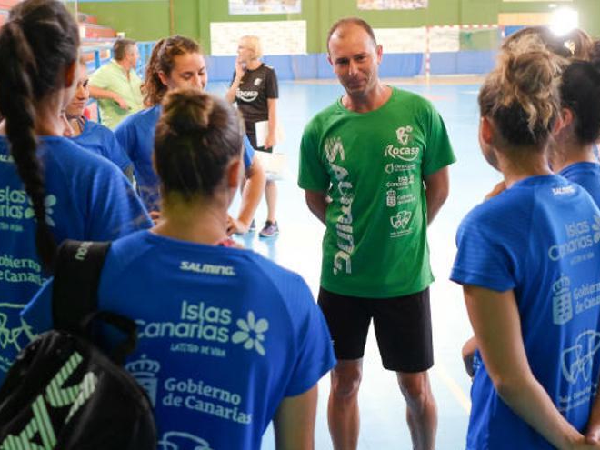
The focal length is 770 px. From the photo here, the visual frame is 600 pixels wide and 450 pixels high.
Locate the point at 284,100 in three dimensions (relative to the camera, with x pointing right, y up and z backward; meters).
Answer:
(-0.40, 3.14, -19.40)

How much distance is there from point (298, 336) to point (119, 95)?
6526mm

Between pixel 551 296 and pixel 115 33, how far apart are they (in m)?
27.0

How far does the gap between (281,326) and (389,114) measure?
6.08 ft

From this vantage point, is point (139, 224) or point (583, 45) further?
point (583, 45)

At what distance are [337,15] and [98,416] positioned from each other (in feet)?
89.1

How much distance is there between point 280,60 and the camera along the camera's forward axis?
90.2ft

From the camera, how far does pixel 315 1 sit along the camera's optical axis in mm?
27230

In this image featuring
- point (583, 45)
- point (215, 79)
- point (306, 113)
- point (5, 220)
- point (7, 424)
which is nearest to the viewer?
point (7, 424)

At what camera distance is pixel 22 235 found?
5.58 feet

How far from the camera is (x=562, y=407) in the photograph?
1.79 metres

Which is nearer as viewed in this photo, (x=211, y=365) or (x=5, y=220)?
(x=211, y=365)

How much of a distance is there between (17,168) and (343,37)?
182 centimetres

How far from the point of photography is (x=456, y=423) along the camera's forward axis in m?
3.80

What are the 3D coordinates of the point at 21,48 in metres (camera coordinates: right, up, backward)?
(-0.59, 0.37, -1.63)

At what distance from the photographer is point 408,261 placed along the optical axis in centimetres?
314

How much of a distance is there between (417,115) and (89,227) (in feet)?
5.88

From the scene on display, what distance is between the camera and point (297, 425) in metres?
1.55

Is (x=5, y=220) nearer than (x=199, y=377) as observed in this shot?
No

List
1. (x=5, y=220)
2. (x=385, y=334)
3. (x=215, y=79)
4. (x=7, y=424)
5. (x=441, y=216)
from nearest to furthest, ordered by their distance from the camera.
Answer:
(x=7, y=424) → (x=5, y=220) → (x=385, y=334) → (x=441, y=216) → (x=215, y=79)

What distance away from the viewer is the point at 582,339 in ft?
5.85

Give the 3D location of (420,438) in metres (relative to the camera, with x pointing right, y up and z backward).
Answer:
(0.51, -0.91, -3.25)

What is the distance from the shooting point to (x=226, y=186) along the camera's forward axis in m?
1.51
